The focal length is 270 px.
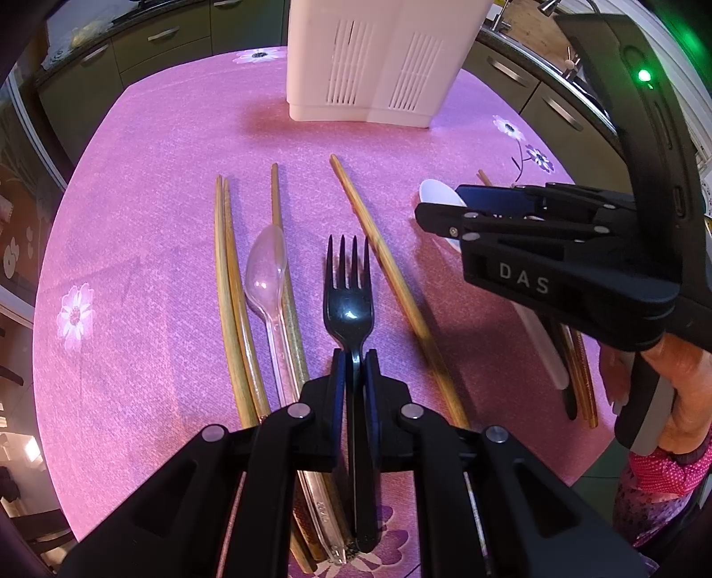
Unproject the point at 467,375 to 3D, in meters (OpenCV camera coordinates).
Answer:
(0.063, 0.046, 0.137)

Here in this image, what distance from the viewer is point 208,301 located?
0.417 ft

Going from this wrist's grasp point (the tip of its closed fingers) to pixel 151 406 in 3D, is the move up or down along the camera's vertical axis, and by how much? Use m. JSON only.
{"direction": "down", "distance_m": 0.022}

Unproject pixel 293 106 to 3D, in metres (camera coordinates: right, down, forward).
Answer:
(-0.048, -0.149, 0.179)

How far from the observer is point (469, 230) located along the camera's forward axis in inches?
4.31

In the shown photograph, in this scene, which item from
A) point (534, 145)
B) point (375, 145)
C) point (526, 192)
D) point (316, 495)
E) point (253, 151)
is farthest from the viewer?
point (534, 145)

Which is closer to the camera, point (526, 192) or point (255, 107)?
point (526, 192)

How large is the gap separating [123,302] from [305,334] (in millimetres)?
110

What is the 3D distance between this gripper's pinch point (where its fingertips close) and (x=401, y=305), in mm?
41

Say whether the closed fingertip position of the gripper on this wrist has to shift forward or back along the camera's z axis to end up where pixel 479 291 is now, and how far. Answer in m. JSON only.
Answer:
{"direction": "forward", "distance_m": 0.029}

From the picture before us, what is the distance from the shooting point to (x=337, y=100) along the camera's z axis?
7.07 inches

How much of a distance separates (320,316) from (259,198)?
85mm

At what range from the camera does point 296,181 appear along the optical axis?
0.167 m

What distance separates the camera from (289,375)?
0.121 metres

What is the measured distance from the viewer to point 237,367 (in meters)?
0.117

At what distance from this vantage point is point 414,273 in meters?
0.155

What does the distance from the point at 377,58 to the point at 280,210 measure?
0.136m

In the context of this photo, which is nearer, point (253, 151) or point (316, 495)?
point (316, 495)

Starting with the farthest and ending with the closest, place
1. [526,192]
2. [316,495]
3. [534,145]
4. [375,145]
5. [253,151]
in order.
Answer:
[534,145], [375,145], [253,151], [526,192], [316,495]

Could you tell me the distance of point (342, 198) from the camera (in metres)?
0.167

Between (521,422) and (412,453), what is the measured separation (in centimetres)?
11.5

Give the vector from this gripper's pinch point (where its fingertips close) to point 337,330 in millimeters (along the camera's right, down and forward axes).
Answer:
(-7, -16, 1)

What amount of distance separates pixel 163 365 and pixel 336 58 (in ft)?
0.725

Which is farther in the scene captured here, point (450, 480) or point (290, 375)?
point (290, 375)

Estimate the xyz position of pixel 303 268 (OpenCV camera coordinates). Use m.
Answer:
(-0.027, -0.012, 0.144)

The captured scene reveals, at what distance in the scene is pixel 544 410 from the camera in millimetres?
136

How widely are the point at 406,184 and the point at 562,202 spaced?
0.107 meters
